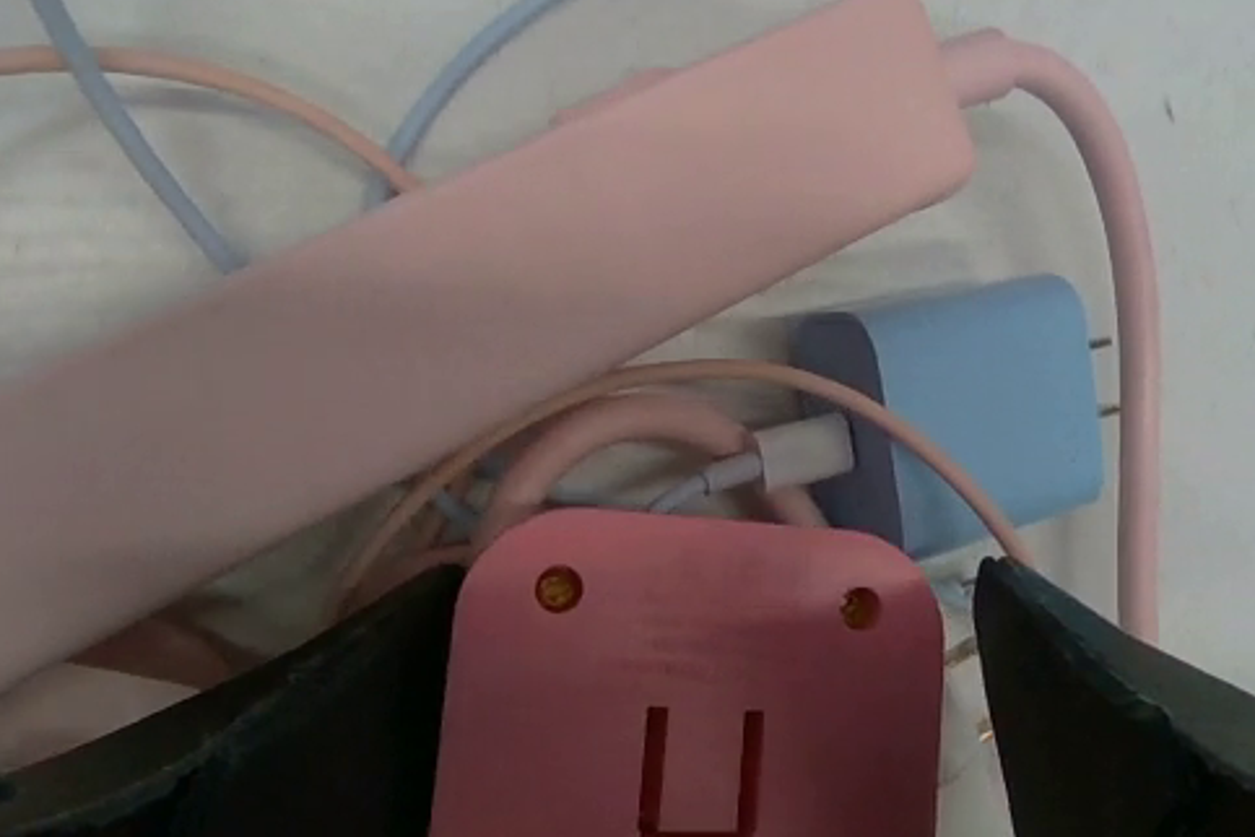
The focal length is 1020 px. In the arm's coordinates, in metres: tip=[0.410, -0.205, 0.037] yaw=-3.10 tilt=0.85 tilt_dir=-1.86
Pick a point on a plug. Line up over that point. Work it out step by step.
Plug: pixel (687, 687)
Where the gripper would land: (724, 576)
Gap right in the picture ≈ -0.016 m
Gap up in the picture ≈ -0.003 m
Picture right, in the arm's axes = (cos(yaw), sin(yaw)) = (cos(-3.10), sin(-3.10)) = (-0.999, -0.042)
Picture up, in the arm's axes = (-sin(yaw), cos(yaw)) = (0.042, -0.999)
Move = gap right × picture right + gap up × picture up = -0.016 × (-0.999, -0.042) + (-0.003) × (0.042, -0.999) = (0.016, 0.004) m
New position = tip + move = (0.410, -0.205) + (0.016, 0.004) = (0.426, -0.201) m
Distance to move = √(0.016² + 0.004²) = 0.016 m
Lined up to begin with (within 0.02 m)? 0.016 < 0.02, so yes
